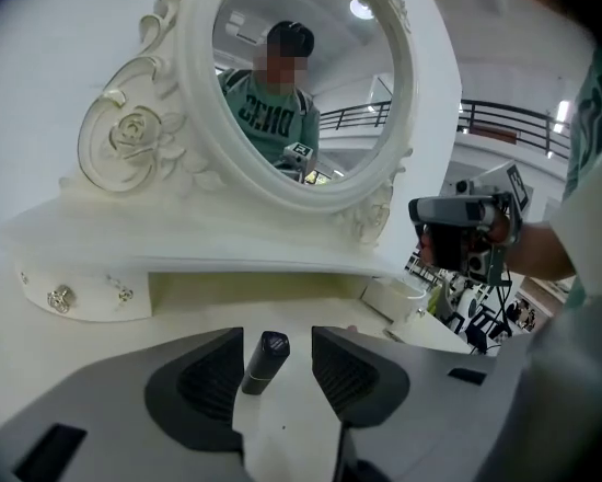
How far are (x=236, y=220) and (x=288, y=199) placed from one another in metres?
0.093

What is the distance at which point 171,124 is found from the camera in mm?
144

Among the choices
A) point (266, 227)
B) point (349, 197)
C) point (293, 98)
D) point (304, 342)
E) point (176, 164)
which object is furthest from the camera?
point (293, 98)

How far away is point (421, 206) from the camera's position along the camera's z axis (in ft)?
0.500

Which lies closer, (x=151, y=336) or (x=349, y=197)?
(x=151, y=336)

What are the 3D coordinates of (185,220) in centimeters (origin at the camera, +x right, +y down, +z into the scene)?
(-15.9, -2.9, 19.6)

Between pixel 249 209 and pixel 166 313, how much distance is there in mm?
187

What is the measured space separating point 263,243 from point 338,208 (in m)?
0.180

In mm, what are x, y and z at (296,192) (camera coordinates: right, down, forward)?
(-8, -84, 277)

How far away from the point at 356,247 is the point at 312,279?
172mm

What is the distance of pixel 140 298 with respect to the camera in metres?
0.117

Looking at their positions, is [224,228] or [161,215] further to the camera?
[224,228]

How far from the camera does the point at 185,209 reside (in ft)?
0.652

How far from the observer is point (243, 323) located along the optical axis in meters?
0.194

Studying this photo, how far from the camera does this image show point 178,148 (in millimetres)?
164

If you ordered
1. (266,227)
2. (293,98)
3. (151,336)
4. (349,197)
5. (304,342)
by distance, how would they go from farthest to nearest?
(293,98) → (349,197) → (266,227) → (304,342) → (151,336)

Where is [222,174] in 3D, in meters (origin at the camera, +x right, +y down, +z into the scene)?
(-0.109, -0.095, 0.209)

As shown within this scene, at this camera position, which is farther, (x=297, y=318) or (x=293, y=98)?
(x=293, y=98)

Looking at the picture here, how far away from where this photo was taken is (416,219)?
16.0 centimetres

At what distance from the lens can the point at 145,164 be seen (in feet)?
0.475

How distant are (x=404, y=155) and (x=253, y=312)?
20.56 inches

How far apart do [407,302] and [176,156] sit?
0.493 meters

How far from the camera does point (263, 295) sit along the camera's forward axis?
25.6cm
